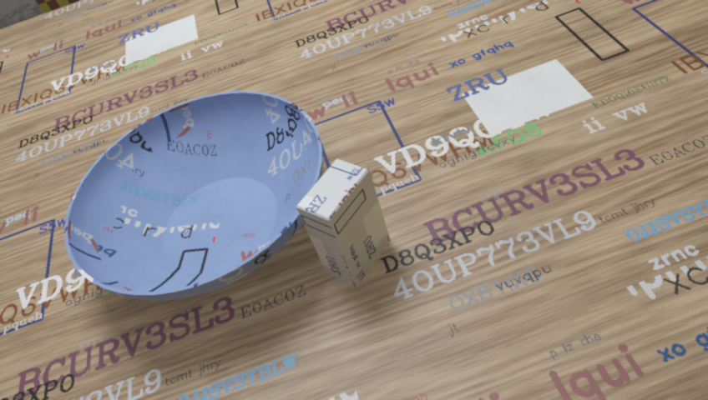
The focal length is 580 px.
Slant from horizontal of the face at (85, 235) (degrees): 60
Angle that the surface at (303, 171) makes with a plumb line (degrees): 48
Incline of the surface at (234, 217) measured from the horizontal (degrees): 0
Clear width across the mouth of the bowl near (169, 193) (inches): 5
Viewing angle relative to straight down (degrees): 43
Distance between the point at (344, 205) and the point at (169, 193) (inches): 6
